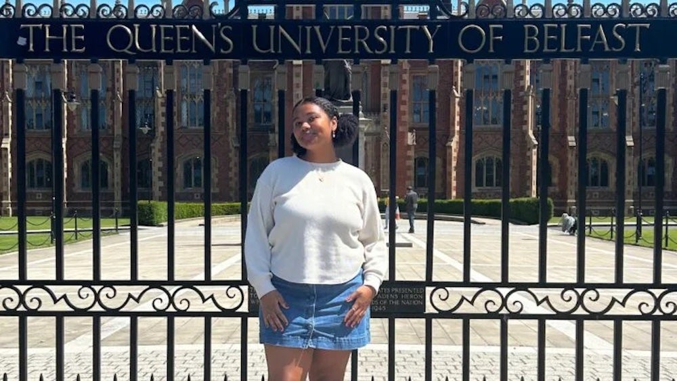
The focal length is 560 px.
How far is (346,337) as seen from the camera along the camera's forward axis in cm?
304

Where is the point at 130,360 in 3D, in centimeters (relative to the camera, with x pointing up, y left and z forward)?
(-132, 162, 435)

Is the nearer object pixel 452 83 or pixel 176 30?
pixel 176 30

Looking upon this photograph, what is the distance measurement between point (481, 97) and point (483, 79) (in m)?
1.38

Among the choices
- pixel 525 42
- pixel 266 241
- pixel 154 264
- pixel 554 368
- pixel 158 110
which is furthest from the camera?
pixel 158 110

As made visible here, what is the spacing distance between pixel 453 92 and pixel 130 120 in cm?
3437

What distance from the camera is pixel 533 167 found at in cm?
3634

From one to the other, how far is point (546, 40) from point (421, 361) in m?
3.37

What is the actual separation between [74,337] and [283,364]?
16.0ft

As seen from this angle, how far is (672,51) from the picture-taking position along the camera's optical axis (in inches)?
164

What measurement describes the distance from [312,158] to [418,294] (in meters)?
1.65

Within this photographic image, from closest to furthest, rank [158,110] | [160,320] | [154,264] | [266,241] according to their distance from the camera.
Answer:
[266,241] < [160,320] < [154,264] < [158,110]

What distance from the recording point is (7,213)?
35906 mm

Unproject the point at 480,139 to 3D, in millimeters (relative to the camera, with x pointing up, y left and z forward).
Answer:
(3295, -9205, 36219)

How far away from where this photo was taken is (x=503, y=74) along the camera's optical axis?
4.30 m

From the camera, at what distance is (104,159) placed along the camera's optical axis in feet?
122

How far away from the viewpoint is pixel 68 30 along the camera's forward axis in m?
4.21

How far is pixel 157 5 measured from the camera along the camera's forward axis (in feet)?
14.0

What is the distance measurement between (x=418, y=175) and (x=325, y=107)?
34185mm

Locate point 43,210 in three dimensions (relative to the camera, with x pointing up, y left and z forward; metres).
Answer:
(-1.30, 18.90, 35.78)

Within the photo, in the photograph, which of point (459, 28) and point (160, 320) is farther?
point (160, 320)

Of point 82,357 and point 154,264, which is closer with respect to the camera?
point 82,357

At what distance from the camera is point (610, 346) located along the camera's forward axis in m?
6.39
